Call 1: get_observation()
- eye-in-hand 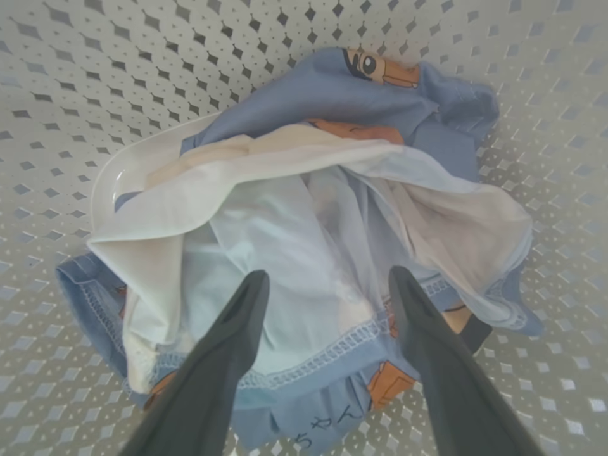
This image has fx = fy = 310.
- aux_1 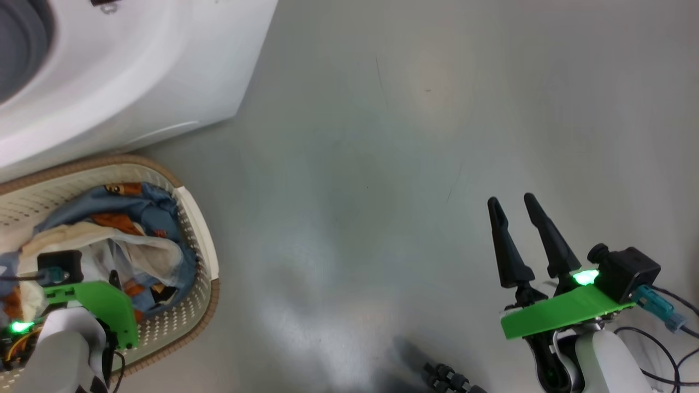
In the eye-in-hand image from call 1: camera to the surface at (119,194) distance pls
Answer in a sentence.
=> It's about 19.6 cm away.
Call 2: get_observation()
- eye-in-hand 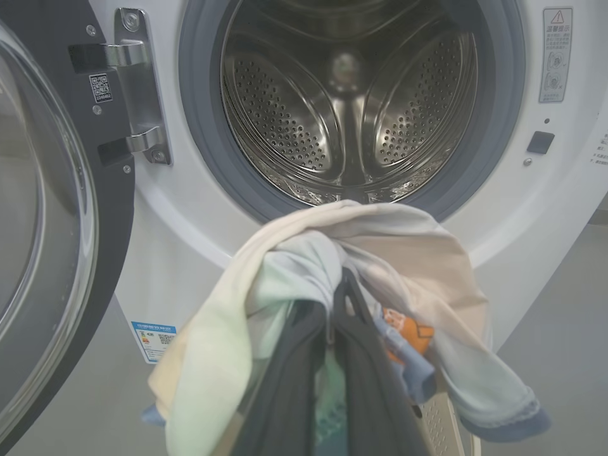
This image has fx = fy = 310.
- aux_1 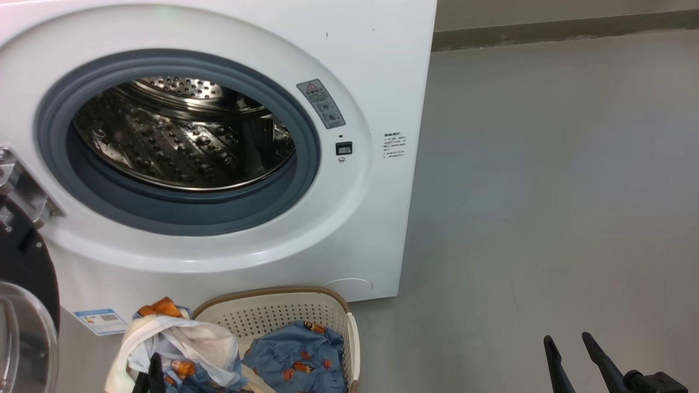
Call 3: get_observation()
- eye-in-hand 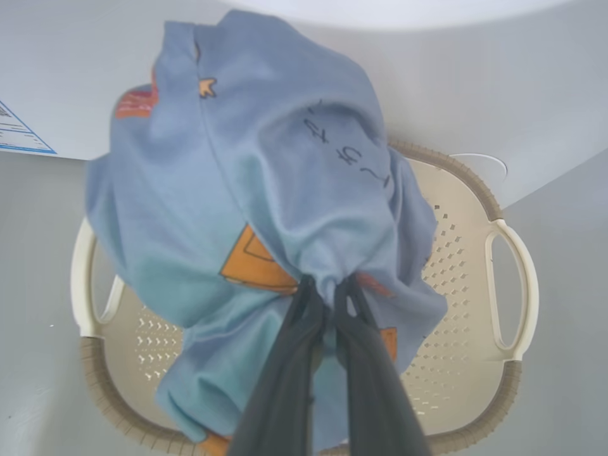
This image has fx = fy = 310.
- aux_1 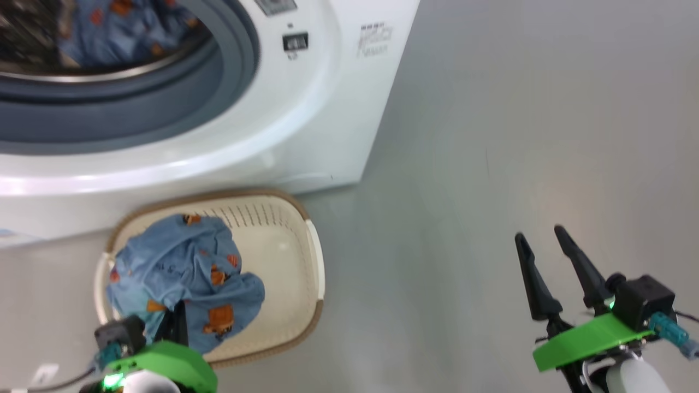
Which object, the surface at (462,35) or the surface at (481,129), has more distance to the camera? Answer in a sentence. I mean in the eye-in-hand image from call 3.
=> The surface at (481,129) is further away.
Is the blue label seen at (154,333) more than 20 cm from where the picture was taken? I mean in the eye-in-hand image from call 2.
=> yep
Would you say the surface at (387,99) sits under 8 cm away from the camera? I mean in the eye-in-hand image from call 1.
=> nope
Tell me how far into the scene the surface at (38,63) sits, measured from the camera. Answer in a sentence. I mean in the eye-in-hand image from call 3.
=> Its depth is about 21.3 cm.
